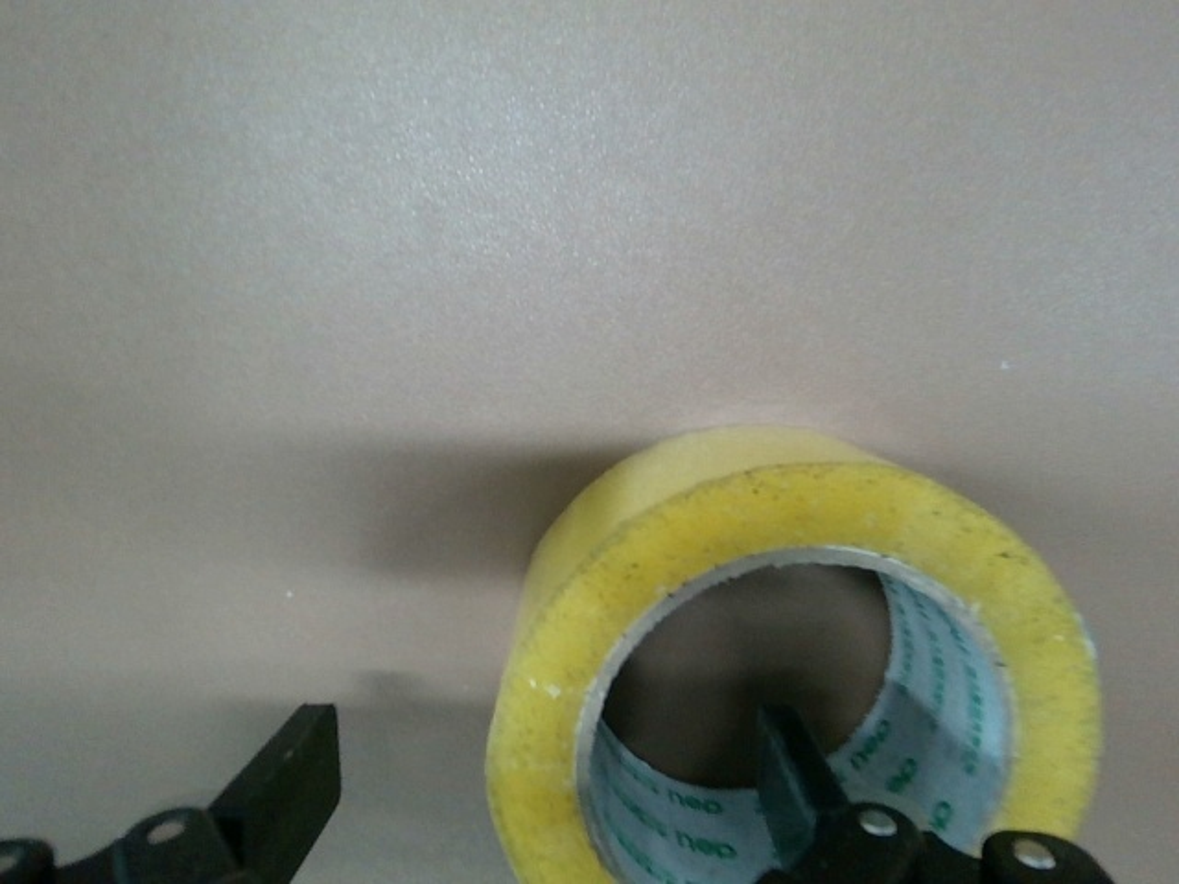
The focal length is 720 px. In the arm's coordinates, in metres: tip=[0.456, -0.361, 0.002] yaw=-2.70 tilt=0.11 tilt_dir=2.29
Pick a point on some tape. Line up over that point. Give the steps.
Tape: pixel (607, 610)
Spot straight below the gripper: (550, 719)
Error right in the image ≈ 0.012 m
Error up in the image ≈ 0.043 m
Image right, in the arm's axes = (cos(yaw), sin(yaw)) = (cos(-2.70), sin(-2.70)) = (-0.904, -0.427)
Image up, in the arm's axes = (-sin(yaw), cos(yaw)) = (0.427, -0.904)
Move = error right · image right + error up · image up = 0.012 · (-0.904, -0.427) + 0.043 · (0.427, -0.904) = (0.008, -0.044) m
Target = tip + move = (0.456, -0.361) + (0.008, -0.044) = (0.464, -0.405) m
Length of the move = √(0.008² + (-0.044)²) = 0.045 m
Lined up already (within 0.02 m)? 0.045 ≥ 0.02, so no
